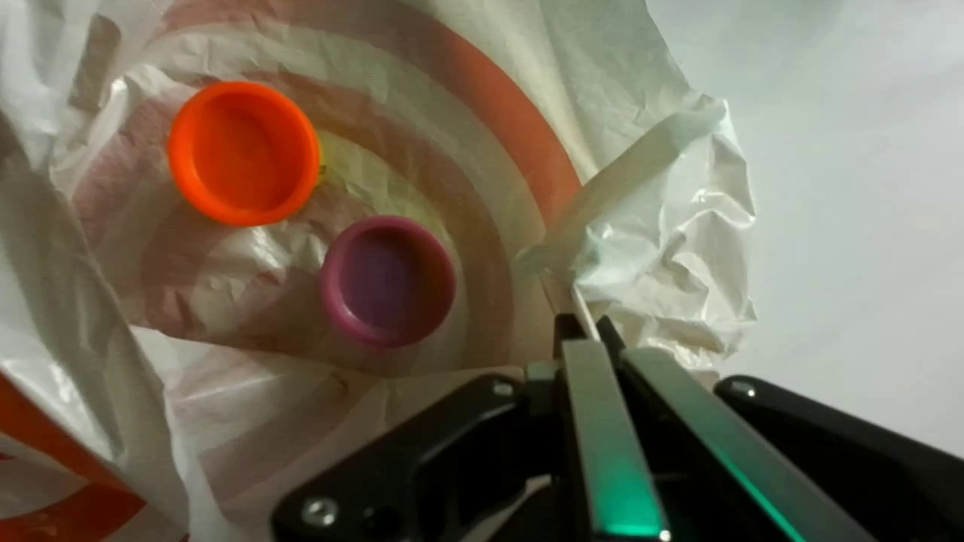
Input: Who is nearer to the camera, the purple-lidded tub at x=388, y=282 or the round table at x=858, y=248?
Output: the purple-lidded tub
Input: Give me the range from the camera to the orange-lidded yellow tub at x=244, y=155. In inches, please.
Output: around 8.0 in
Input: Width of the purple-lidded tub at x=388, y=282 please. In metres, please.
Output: around 0.053 m
